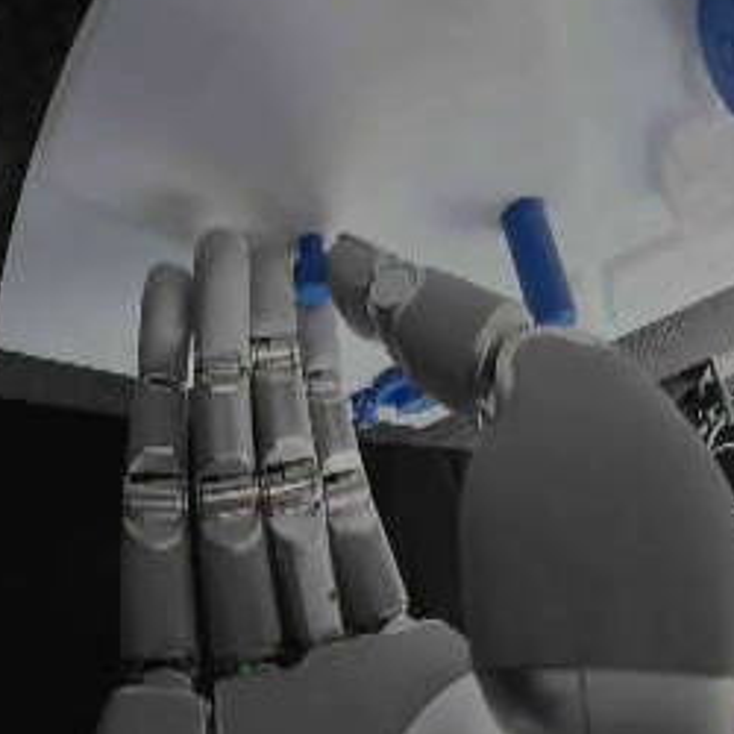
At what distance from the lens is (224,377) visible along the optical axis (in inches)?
3.63

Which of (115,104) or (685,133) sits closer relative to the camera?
(115,104)

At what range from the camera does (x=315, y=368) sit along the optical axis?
4.75 inches

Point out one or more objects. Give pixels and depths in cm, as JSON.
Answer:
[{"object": "small blue peg", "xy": [541, 256], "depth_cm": 11.9}]

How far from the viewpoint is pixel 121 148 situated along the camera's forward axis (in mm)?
89

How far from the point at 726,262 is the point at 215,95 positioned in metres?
0.33

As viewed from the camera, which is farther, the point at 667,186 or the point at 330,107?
the point at 667,186

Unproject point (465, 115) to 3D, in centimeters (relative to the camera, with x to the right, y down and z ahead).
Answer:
(2.8, -6.0, 10.6)

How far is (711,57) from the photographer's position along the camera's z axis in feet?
0.24

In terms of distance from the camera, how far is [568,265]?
0.622 feet

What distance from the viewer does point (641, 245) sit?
18.1 cm

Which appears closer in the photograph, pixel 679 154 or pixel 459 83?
pixel 459 83

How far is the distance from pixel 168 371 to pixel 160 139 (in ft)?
0.16

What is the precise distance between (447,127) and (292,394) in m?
0.08

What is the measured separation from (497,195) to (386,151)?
0.166 ft

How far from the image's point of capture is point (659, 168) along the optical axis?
0.13 m

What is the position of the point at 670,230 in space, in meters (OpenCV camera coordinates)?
(0.164, -0.064, 0.170)

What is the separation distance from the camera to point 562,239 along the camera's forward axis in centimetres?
16.8
